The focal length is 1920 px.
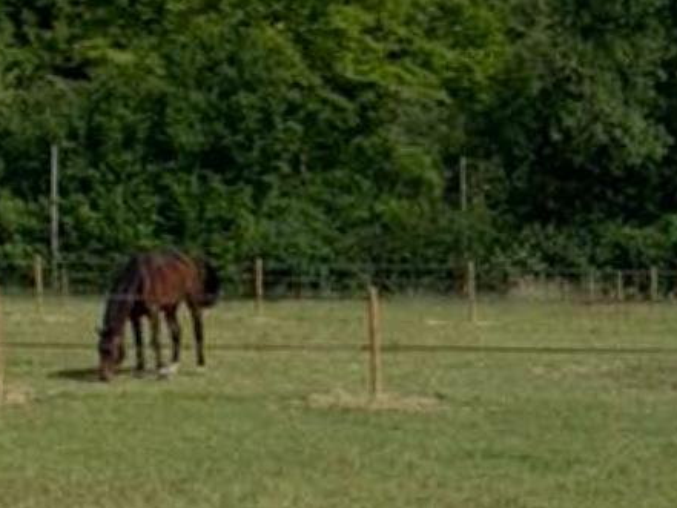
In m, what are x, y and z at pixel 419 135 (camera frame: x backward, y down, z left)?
(-47.09, -2.88, -2.01)

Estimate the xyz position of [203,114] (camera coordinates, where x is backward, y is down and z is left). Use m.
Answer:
(-45.73, -3.24, 3.06)

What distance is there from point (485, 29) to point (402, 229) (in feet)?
33.8

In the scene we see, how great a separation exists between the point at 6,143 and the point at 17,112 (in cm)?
76

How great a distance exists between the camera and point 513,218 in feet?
143

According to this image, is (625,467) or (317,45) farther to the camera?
(317,45)

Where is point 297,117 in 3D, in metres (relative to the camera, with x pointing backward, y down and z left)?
(-46.75, -3.27, 0.93)

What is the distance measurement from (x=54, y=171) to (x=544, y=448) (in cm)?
3181

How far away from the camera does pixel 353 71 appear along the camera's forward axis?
48453mm

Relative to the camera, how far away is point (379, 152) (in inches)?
1846

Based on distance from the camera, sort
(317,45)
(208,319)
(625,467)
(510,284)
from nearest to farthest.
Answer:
(625,467), (208,319), (510,284), (317,45)

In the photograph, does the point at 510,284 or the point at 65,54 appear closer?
the point at 510,284

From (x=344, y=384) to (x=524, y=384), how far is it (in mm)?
1905

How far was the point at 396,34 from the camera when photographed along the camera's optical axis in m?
49.9

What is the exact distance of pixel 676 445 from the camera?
14369mm

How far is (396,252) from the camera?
42.9 metres

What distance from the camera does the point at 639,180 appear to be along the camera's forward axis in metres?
43.0

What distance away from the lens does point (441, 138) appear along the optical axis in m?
46.0

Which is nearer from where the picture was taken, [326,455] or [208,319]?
[326,455]

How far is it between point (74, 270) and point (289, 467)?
30306 mm

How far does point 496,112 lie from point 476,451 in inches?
1224

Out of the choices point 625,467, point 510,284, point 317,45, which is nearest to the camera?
point 625,467

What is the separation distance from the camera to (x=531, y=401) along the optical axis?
58.8ft
